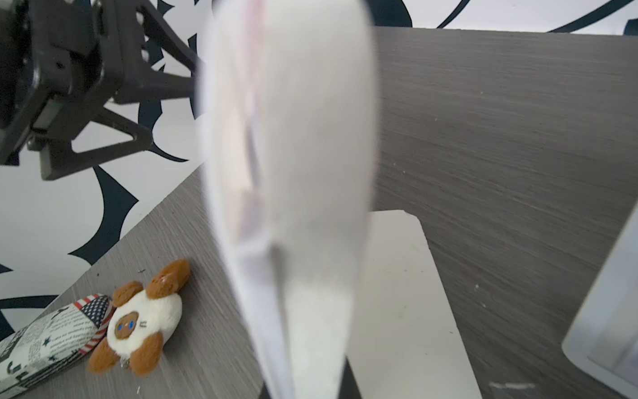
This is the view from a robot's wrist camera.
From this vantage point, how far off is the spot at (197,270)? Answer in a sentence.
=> The camera is separated from the spot at (197,270) by 32.8 cm.
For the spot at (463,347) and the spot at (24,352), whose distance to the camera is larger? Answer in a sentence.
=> Of the pair the spot at (463,347) and the spot at (24,352), the one farther out is the spot at (24,352).
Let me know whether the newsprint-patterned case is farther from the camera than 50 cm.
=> no
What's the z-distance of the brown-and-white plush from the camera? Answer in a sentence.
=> The photo places the brown-and-white plush at a depth of 26.1 cm.
